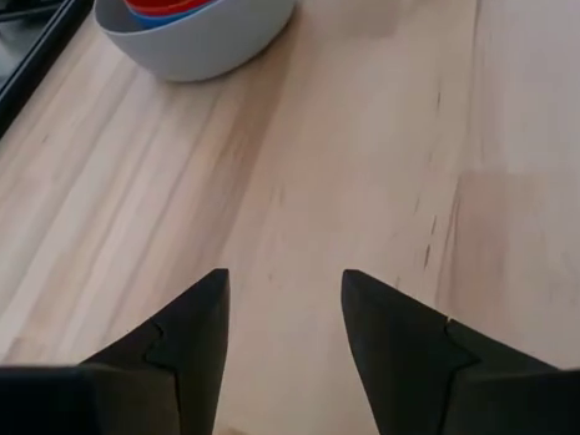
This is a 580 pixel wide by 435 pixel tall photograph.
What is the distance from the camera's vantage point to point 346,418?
0.537 ft

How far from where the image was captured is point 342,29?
11.48 inches

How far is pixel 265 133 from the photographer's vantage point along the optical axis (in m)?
0.26

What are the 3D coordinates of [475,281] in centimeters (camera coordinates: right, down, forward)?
(7.8, 2.7, 17.9)

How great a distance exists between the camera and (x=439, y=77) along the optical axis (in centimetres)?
24.3

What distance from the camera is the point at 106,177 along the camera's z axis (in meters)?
0.28

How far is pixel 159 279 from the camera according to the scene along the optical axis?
0.734 feet

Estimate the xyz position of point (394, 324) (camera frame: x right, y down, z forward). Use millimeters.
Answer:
(19, 20, 77)

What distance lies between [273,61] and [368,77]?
76mm

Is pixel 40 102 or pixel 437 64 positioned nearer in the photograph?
pixel 437 64

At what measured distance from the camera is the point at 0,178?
0.33m

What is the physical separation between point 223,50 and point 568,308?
24.2 cm

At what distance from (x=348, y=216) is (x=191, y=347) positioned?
0.507ft

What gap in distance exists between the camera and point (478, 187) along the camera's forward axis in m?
0.20

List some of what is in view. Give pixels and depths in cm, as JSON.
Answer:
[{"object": "grey bowl", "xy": [198, 38], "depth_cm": 26.3}]

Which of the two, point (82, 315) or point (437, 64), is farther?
point (437, 64)

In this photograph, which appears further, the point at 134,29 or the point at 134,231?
the point at 134,29

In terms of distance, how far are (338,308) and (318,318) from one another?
0.034ft
